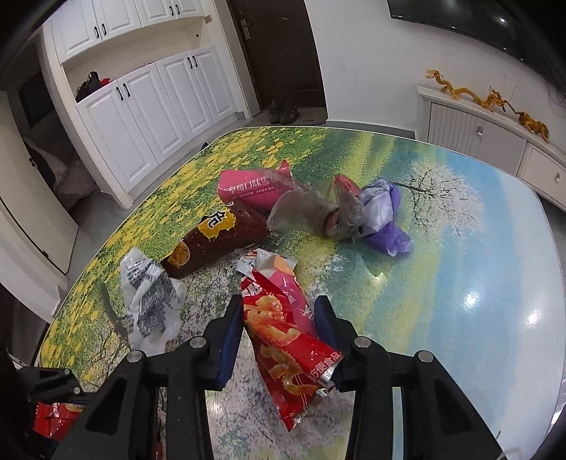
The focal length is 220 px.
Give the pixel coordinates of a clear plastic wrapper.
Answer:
[315, 208]

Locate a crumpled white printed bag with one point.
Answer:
(150, 301)

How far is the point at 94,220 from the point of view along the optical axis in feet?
4.830

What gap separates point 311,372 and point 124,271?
0.463ft

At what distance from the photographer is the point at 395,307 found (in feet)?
0.394

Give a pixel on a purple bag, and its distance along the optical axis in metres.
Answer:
(386, 219), 0.135 metres

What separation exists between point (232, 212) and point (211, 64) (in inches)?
86.64

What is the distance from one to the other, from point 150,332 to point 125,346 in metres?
0.085

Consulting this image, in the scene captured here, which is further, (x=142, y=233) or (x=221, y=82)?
(x=221, y=82)

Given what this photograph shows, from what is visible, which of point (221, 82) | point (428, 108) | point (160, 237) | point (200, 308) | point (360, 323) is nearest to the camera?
point (360, 323)

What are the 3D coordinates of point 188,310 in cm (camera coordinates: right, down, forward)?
(-7.0, 5.0, 15.4)

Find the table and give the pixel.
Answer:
(460, 247)

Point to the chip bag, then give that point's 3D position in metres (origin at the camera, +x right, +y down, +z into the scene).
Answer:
(283, 333), at (0.002, 0.036, 0.086)

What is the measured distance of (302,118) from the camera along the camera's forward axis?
1.619 metres

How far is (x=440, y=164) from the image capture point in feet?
0.651

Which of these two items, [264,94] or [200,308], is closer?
[200,308]

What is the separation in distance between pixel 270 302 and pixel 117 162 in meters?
1.665

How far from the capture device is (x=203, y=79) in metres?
1.463

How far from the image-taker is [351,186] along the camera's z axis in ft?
0.397

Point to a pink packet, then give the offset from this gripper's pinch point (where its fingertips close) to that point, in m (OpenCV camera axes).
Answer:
(248, 189), offset (-0.028, -0.086, 0.055)

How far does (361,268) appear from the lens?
5.67 inches

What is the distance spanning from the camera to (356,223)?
0.138 m

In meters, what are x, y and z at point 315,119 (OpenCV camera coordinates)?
(0.296, -1.049, 1.557)
